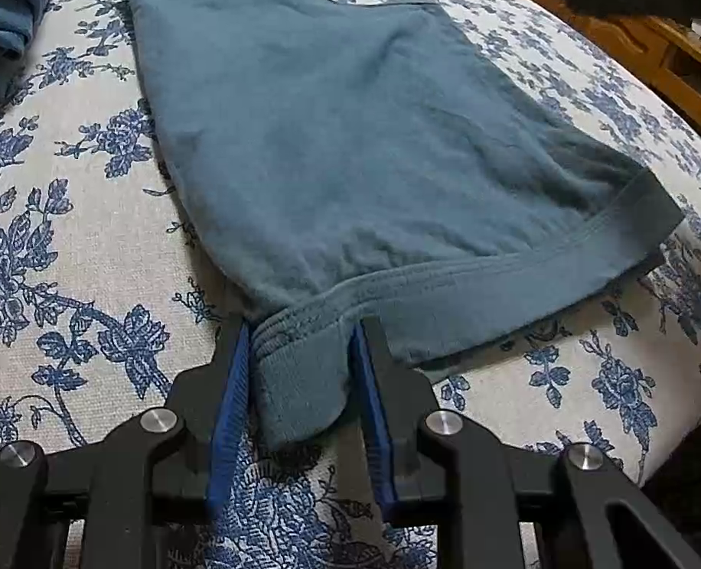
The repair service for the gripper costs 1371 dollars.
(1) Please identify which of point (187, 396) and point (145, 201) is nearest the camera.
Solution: point (187, 396)
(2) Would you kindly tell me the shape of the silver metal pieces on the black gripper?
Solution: They are round.
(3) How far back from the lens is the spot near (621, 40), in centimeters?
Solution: 117.5cm
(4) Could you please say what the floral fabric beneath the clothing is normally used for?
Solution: Covering furniture or bedding
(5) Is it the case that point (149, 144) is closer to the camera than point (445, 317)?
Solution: no
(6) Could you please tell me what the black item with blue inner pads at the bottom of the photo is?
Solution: It is a two-fingered gripper.
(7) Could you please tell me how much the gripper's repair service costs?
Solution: 1371 dollars
